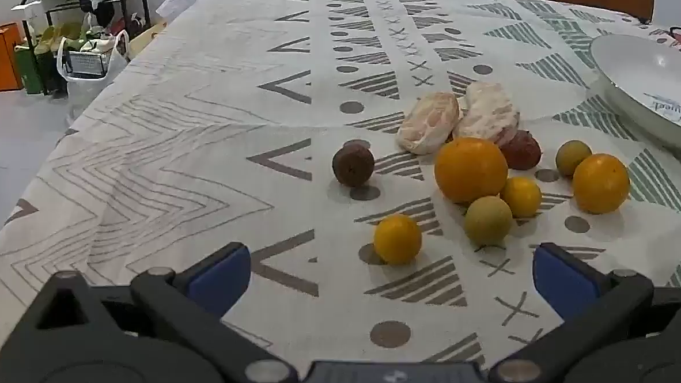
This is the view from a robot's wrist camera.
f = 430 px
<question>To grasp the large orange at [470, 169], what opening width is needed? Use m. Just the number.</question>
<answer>0.042</answer>
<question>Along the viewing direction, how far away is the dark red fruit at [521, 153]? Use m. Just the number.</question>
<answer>0.282</answer>
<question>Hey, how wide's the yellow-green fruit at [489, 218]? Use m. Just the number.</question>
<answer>0.027</answer>
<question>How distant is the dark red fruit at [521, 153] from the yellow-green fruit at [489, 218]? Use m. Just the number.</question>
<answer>0.076</answer>
